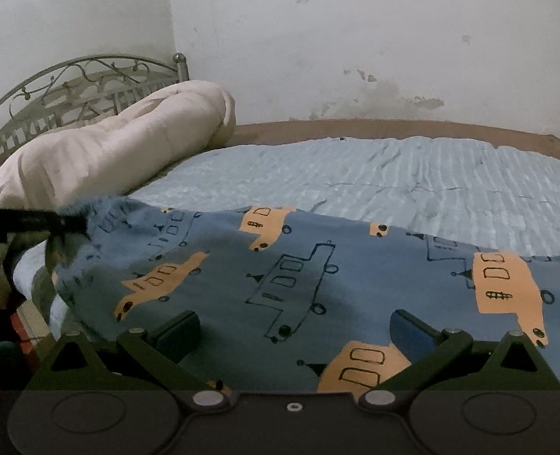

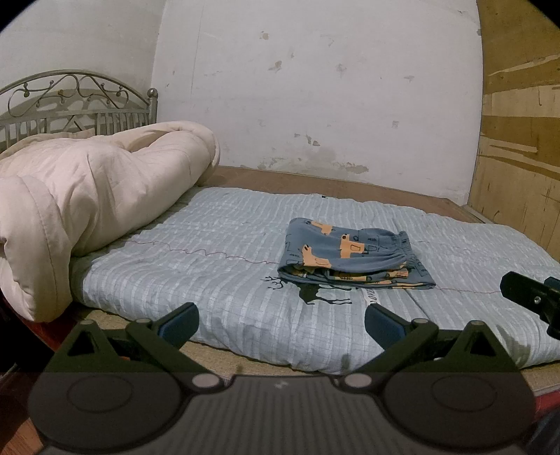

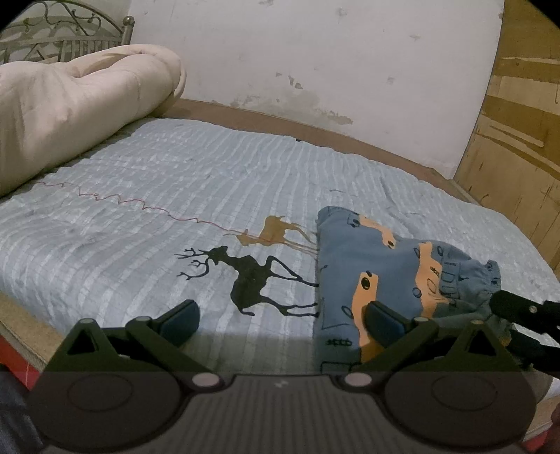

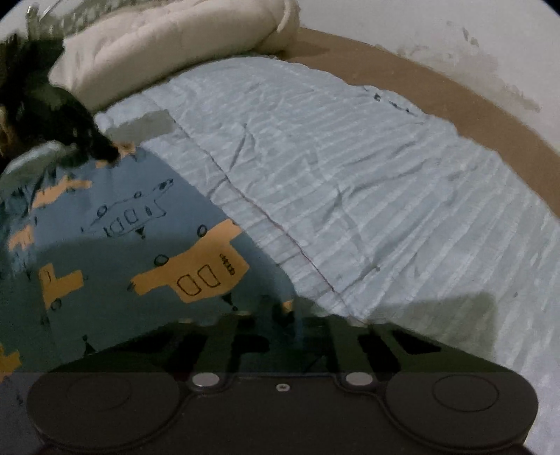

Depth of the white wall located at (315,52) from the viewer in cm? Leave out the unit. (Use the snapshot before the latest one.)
116.0

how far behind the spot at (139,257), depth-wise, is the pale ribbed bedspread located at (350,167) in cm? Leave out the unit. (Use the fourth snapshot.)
8.9

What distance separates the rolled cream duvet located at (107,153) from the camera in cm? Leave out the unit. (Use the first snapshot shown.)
53.3

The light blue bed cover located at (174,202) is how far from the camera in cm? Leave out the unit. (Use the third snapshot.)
27.6

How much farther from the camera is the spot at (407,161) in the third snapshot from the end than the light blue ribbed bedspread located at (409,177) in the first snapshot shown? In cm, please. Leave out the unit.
109.8

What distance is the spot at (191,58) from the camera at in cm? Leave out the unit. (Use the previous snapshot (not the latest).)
123.2

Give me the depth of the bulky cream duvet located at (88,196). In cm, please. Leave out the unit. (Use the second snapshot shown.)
31.3

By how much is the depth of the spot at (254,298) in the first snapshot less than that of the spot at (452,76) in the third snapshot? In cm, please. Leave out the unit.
87.5

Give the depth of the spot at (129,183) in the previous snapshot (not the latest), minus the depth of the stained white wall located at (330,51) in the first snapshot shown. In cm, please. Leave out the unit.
-100.6

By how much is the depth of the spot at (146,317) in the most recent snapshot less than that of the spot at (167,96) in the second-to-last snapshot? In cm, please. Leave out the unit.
59.4

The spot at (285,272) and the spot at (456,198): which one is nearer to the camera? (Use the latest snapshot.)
spot at (285,272)

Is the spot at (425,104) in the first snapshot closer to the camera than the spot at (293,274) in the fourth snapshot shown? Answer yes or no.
no

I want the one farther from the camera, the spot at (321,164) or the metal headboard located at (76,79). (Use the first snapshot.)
metal headboard located at (76,79)

